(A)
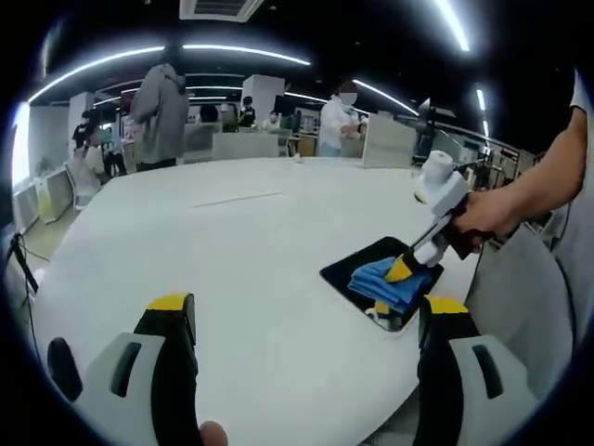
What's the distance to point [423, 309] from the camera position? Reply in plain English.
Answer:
It's about 0.092 m away.
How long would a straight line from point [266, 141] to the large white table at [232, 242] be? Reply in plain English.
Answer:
It's about 1.056 m.
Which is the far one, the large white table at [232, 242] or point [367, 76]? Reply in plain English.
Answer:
I think point [367, 76].
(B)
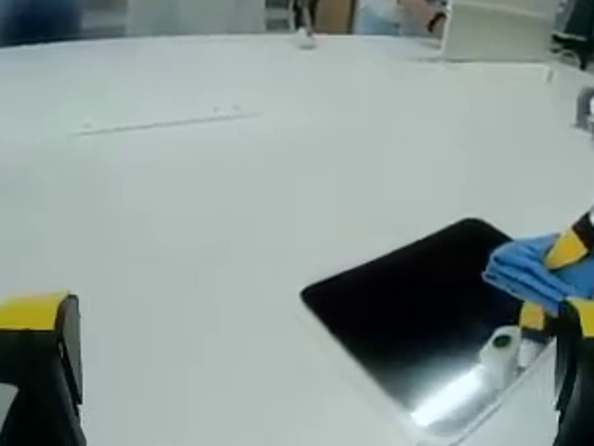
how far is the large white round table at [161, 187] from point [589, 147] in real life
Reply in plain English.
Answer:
Looks like 0.840 m.
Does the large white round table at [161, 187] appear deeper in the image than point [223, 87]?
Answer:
No.
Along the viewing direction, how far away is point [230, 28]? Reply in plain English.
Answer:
Roughly 1.239 m from the viewpoint.
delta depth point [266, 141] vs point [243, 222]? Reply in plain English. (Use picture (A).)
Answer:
That's about 0.765 m.
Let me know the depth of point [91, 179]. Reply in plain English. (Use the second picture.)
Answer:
0.480 m or so.
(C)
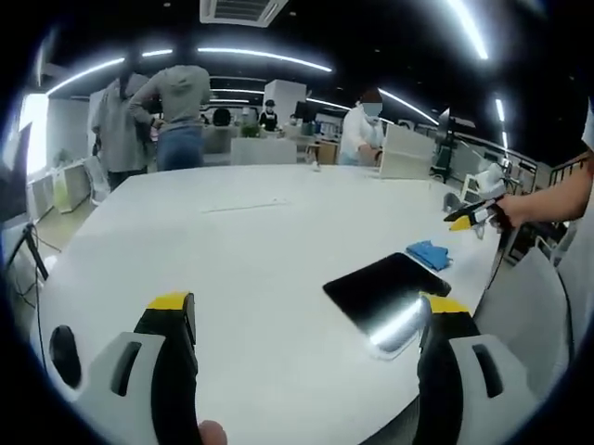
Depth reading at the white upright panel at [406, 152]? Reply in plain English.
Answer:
It's roughly 1.276 m from the lens.
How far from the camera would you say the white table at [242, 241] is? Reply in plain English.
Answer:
The depth is 0.458 m.
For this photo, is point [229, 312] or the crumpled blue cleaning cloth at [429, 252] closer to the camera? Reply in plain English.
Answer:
Point [229, 312], it seems.
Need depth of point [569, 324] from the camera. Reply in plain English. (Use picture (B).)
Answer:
Point [569, 324] sits about 0.095 m away.
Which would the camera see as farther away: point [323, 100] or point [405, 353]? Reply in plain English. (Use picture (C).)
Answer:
Point [323, 100], it's more distant.
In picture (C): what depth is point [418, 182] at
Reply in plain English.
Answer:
Close to 1.426 m.
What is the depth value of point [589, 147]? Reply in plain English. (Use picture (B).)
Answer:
Point [589, 147] sits about 0.734 m away.
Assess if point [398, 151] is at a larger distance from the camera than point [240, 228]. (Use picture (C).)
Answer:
Yes.
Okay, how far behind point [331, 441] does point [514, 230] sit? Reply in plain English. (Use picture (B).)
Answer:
About 0.212 m.
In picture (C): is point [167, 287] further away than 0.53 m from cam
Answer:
No.
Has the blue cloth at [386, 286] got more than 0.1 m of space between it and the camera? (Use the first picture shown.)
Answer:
Yes.
